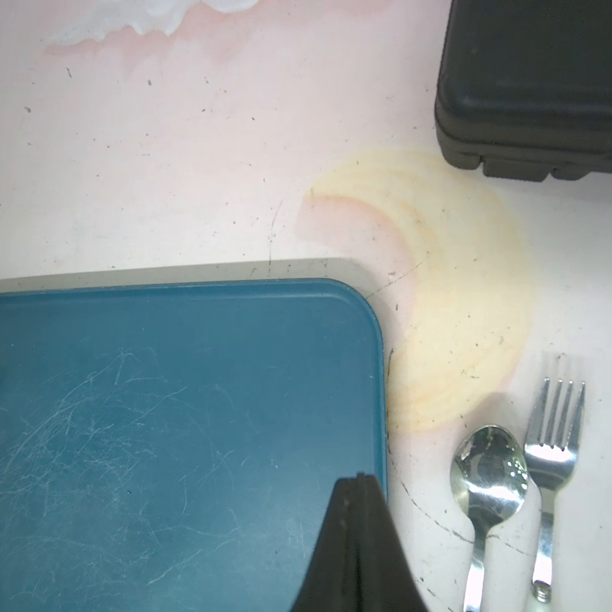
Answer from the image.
Query: If you stood where the camera is, facing the same way, which way, left or right, would you turn your head to look straight at the spoon near (488, 470)?
Result: Right.
Query: When laying out callouts, which side of the spoon near (488, 470), left or right, is nearer the gripper?
Result: Left.
